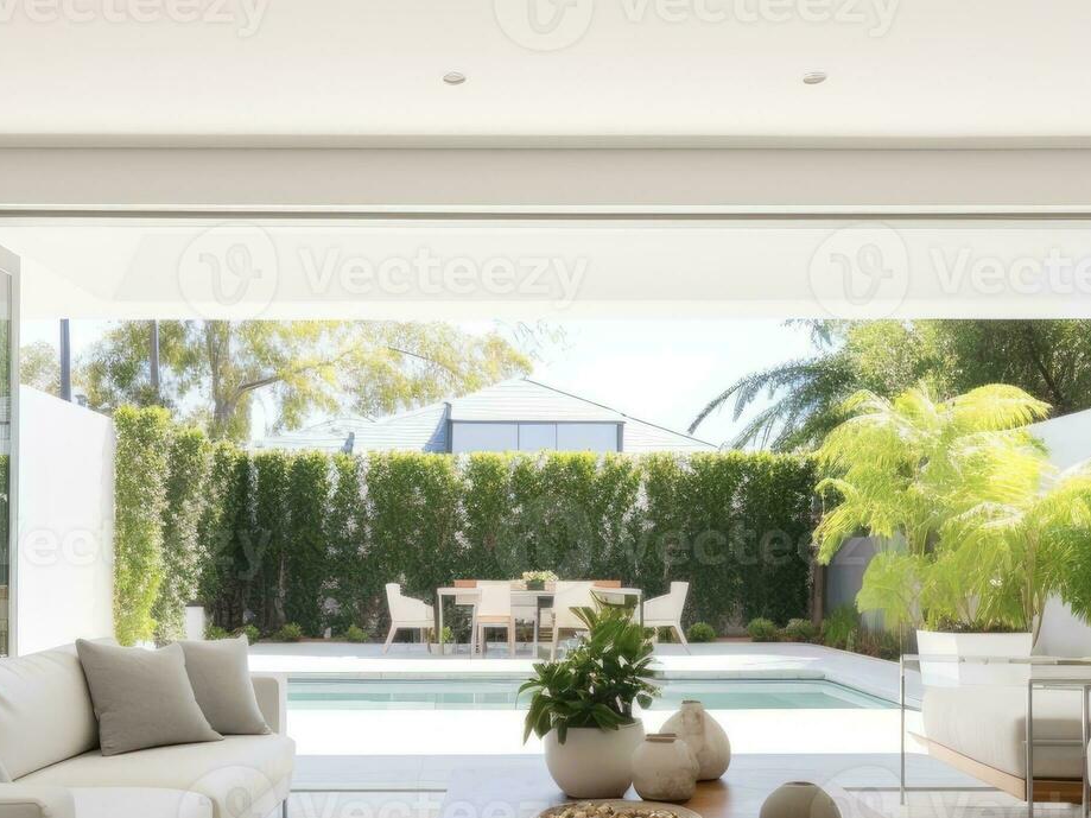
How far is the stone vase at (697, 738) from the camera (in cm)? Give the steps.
Endpoints: (675, 711), (726, 772)
Actual size ≈ 25.2 cm
Size in pixels = √((726 − 675)² + (772 − 711)²) = 80 px
Focal length ≈ 1220 px
Depth = focal length × actual size / size in pixels = 1220 × 25.2 / 80 = 384.3 cm
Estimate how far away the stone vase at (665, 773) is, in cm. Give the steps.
Endpoints: (665, 733), (665, 802)
Actual size ≈ 19.4 cm
Size in pixels = 802 − 733 = 69 px
Depth = focal length × actual size / size in pixels = 1220 × 19.4 / 69 = 343.0 cm
